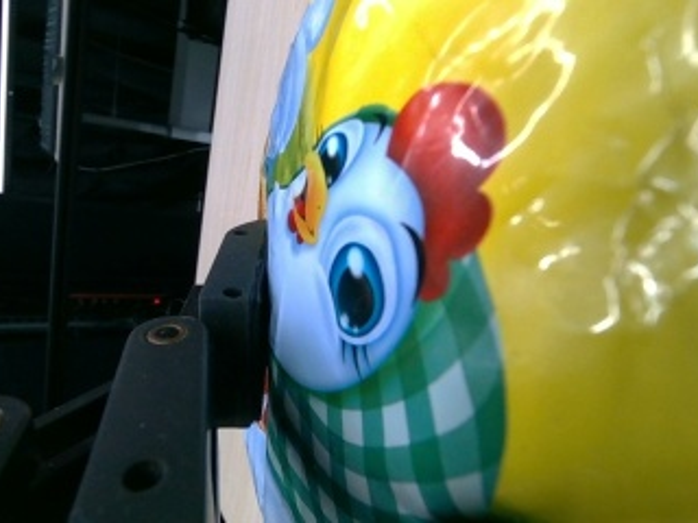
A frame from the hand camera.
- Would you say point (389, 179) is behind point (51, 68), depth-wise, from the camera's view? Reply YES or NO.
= NO
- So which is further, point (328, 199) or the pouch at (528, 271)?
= point (328, 199)
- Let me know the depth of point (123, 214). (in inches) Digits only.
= 64.6
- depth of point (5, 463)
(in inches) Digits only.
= 2.2
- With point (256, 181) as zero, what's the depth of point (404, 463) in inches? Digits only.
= -13.5
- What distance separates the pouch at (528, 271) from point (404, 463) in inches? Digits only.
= 1.2
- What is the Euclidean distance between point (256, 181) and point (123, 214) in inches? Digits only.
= 56.5
